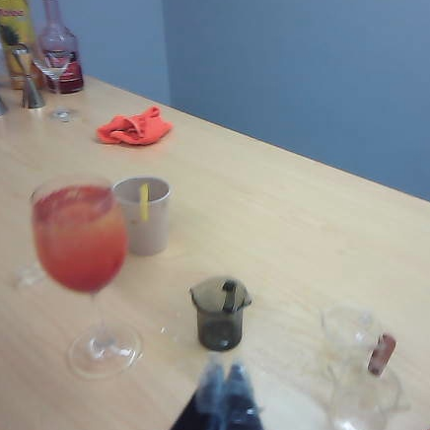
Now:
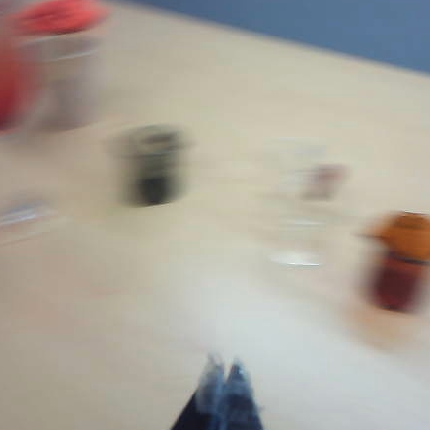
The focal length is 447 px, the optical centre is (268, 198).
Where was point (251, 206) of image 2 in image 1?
[307, 365]
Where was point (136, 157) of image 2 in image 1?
[207, 312]
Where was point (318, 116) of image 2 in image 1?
[373, 261]
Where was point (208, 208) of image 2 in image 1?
[266, 363]
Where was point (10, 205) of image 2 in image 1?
[91, 340]
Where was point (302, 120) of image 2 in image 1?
[358, 264]
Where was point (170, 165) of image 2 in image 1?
[236, 320]
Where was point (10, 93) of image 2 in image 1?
[114, 269]
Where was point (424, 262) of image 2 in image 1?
out of view
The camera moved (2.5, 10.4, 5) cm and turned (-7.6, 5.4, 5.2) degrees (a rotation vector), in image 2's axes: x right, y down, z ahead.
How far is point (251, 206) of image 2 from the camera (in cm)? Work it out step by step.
Match in image 1: (307, 365)
Lens distortion: small
Corrected for the turn = (307, 365) rotated by (7.6, -5.4, -5.2) degrees = (276, 298)
Parallax in y = 298 - 206 = 92 px
Pixels from centre = 298 - 198 = 100 px
Depth = (focal length * move down - pixels from centre * move ahead) / parallax = (447 * 10.4 - 100 * 5) / 92 = (4648.8 - 500) / 92 = 4148.8 / 92 = 45.1 cm
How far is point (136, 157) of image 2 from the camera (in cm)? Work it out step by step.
Match in image 1: (207, 312)
Lens distortion: small
Corrected for the turn = (207, 312) rotated by (7.6, -5.4, -5.2) degrees = (173, 259)
Parallax in y = 259 - 157 = 102 px
Pixels from centre = 259 - 198 = 61 px
Depth = (focal length * move down - pixels from centre * move ahead) / parallax = (447 * 10.4 - 61 * 5) / 102 = (4648.8 - 305) / 102 = 4343.8 / 102 = 42.6 cm
